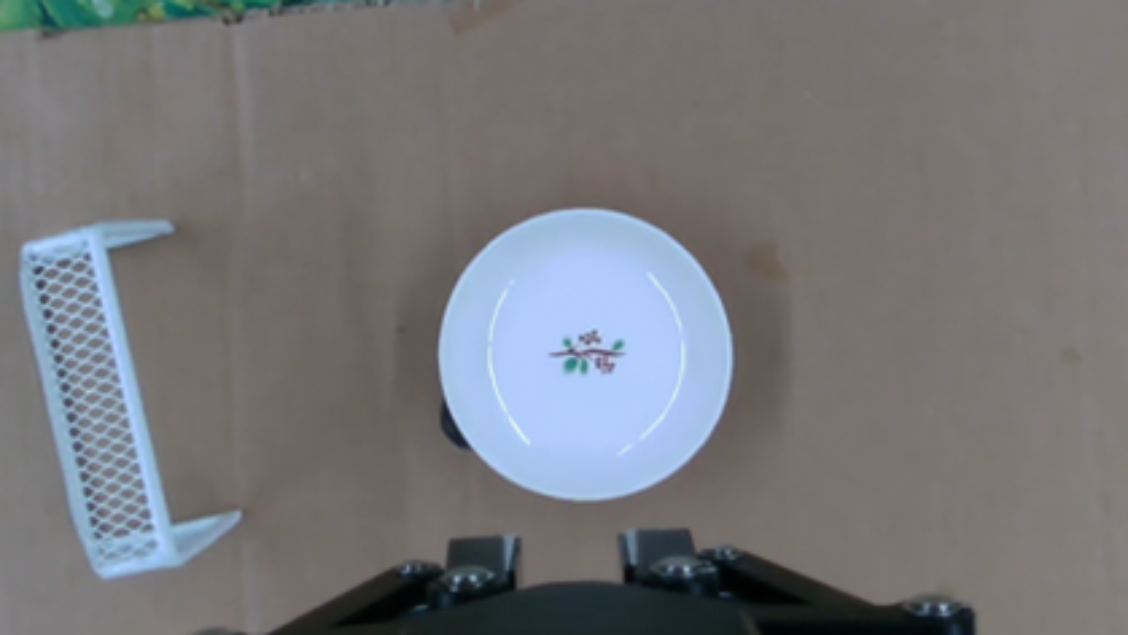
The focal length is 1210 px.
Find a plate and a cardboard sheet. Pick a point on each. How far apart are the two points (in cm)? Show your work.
Plate: at (588, 351), depth ≈ 43.4 cm
Cardboard sheet: at (983, 152), depth ≈ 43.1 cm
Gap in the image plane ≈ 15.7 cm
Depth gap = 43.4 − 43.1 = 0.3 cm
Straight-line distance = √(gap in the image plane² + depth gap²) = √(15.7² + 0.3²) = 15.7 cm
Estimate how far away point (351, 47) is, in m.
0.453
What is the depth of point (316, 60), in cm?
45.4
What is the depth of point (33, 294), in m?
0.424
